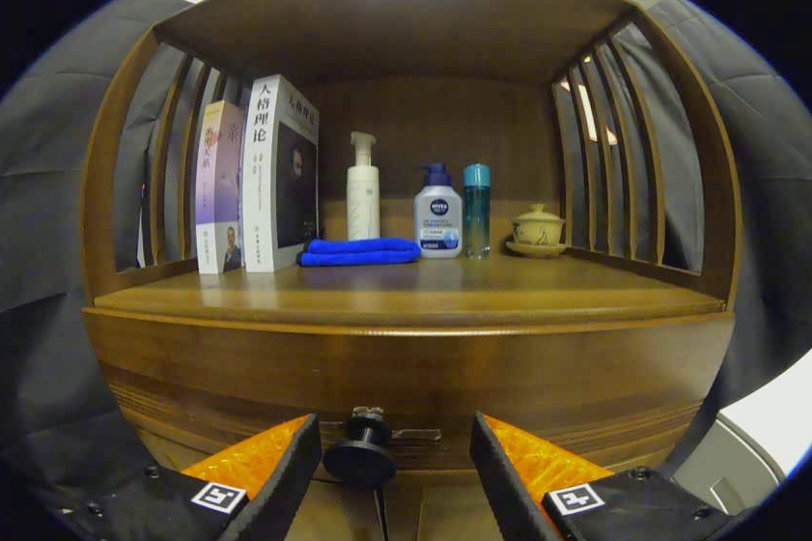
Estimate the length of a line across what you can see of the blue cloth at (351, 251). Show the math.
True size ≈ 13.0 cm
Edge pixels: (302, 253), (419, 250)
Apparent size = √((419 - 302)² + (253 - 250)²) = 117 px
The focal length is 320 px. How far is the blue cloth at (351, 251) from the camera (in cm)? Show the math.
Depth = focal length × true size / apparent size = 320 × 13.0 / 117 = 35.6 cm
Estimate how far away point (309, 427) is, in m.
0.14
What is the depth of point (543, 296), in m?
0.20
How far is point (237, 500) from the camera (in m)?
0.06
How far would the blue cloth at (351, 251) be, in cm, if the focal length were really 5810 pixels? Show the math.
Depth = focal length × true size / apparent size = 5810 × 13.0 / 117 = 645.6 cm
